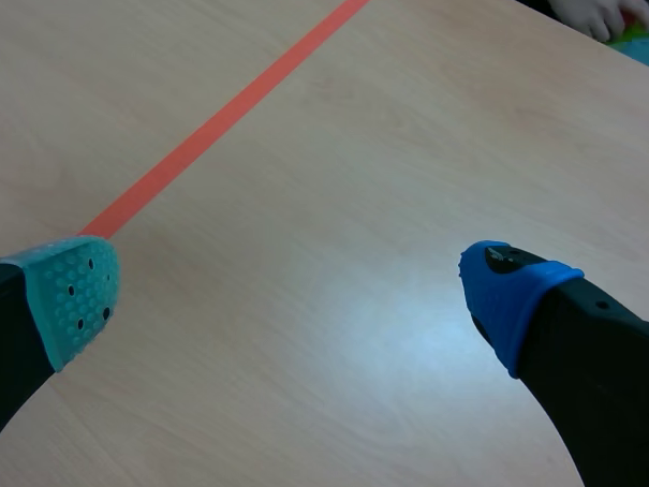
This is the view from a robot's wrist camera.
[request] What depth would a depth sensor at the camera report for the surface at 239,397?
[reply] roughly 27.5 centimeters
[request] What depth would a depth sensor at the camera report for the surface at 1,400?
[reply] roughly 8.2 centimeters
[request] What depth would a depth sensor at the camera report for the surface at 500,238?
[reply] roughly 36.0 centimeters
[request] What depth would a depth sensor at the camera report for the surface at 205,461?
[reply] roughly 25.6 centimeters
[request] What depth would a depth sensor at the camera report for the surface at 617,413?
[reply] roughly 6.6 centimeters
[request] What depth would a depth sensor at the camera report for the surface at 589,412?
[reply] roughly 7.3 centimeters
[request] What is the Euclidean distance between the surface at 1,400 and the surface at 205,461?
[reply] roughly 20.3 centimeters
